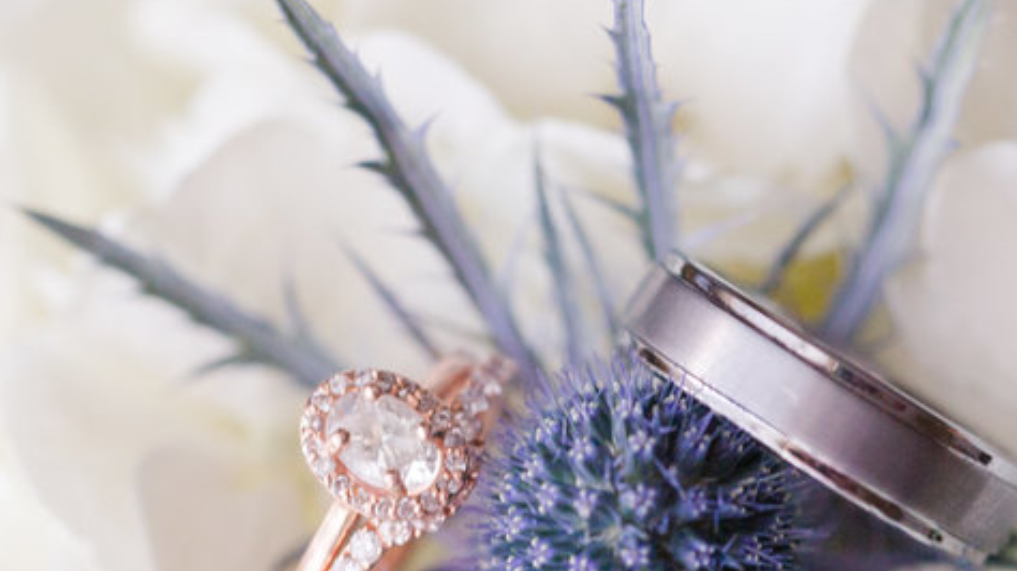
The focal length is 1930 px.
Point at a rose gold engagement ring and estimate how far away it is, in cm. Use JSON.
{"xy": [380, 486], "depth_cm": 10.6}
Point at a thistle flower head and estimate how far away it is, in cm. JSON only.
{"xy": [638, 546], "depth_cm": 10.1}
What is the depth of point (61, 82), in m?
0.142
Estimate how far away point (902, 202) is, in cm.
11.1
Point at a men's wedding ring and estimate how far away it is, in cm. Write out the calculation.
Pixel: (829, 413)
Edges: (640, 293), (1013, 529)
Apparent span = sqrt((1013 - 640)^2 + (529 - 293)^2) = 441 px
Actual span ≈ 2.2 cm
Distance = focal length * actual span / apparent span = 1930 * 2.2 / 441 = 9.6 cm
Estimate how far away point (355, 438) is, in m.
0.106
